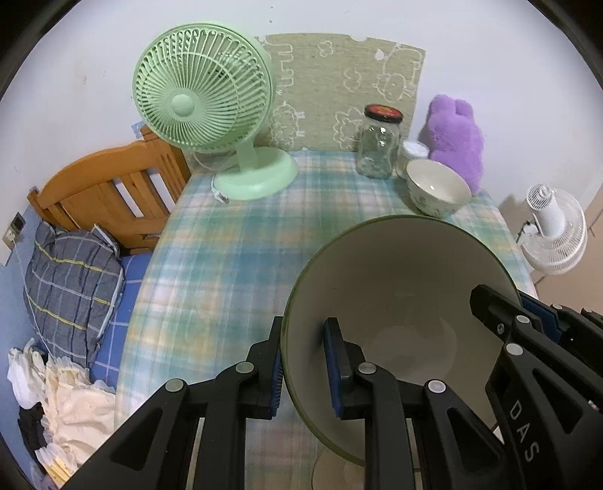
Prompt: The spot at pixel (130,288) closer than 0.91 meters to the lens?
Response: Yes

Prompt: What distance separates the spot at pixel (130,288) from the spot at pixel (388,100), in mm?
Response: Around 923 millimeters

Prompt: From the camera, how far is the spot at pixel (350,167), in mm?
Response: Around 450 millimeters

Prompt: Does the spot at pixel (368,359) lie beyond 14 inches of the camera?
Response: No

